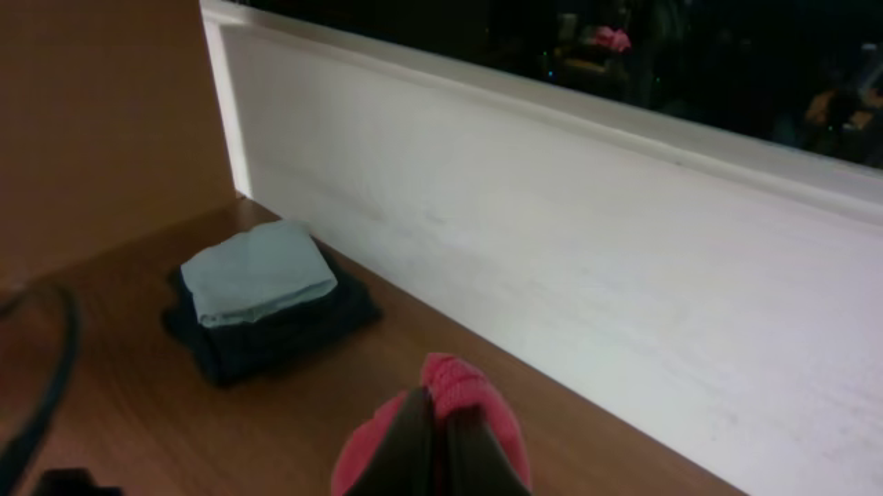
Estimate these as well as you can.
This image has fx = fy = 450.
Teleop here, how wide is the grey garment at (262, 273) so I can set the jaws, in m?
about 0.195 m
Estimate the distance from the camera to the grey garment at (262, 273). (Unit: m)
about 0.692 m
